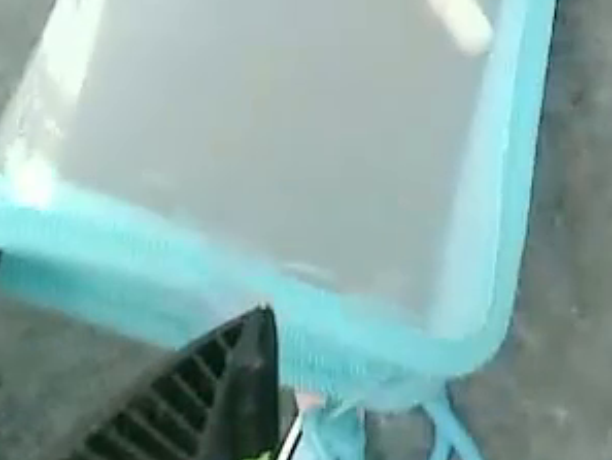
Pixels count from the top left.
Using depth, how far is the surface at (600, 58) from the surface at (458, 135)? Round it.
5 centimeters
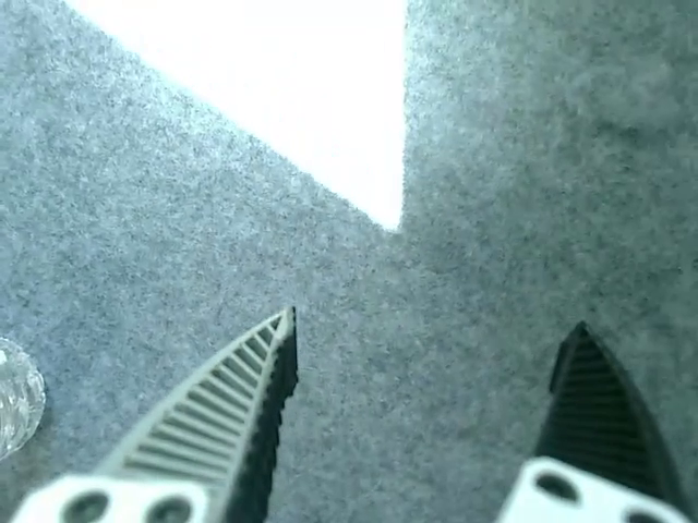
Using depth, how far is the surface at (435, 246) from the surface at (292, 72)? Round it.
11 centimeters
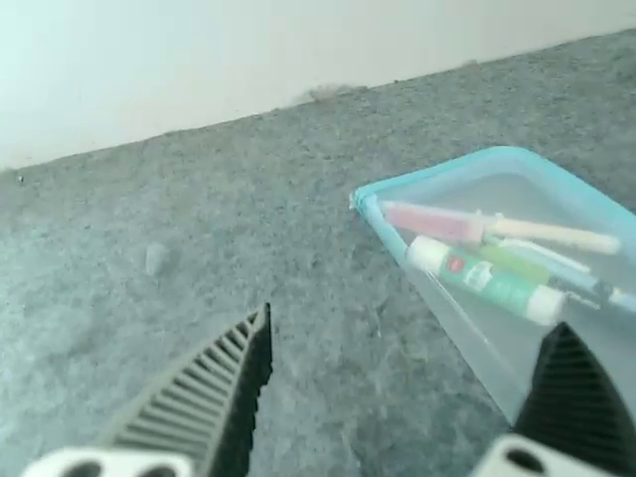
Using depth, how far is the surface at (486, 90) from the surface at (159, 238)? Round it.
27 centimeters
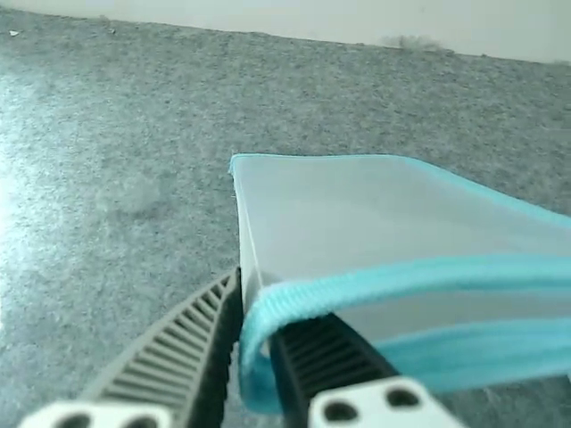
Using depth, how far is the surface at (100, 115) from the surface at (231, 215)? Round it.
14 centimeters
